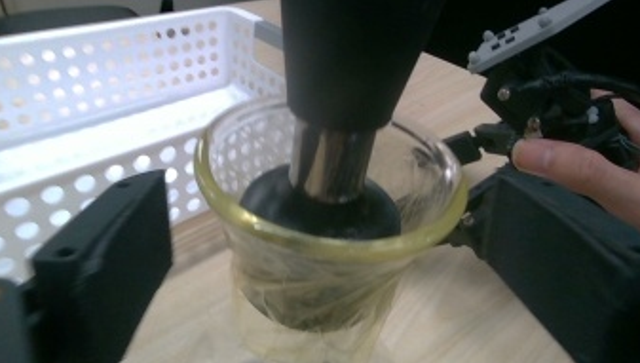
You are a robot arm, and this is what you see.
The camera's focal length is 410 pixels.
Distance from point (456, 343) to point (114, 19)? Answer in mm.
Measured in 3D, the distance from point (114, 19) to point (456, 343) is 1206 millimetres.
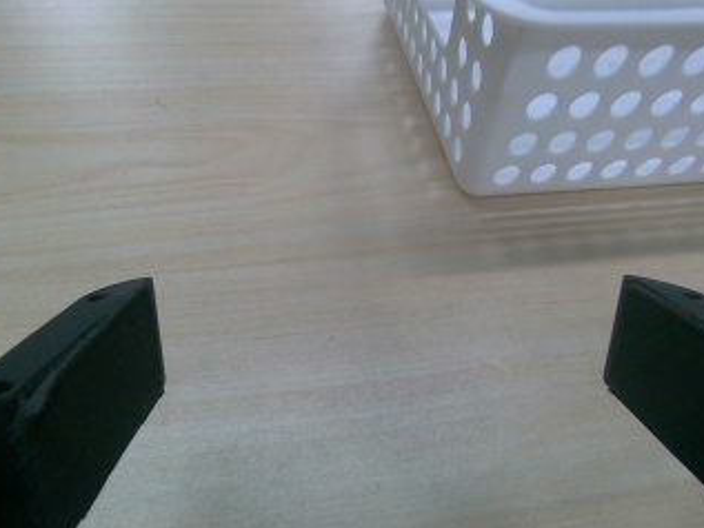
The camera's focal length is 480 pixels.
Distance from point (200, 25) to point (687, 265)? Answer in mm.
Measured in 3D, the distance from point (687, 265) to point (200, 25) is 250 millimetres.
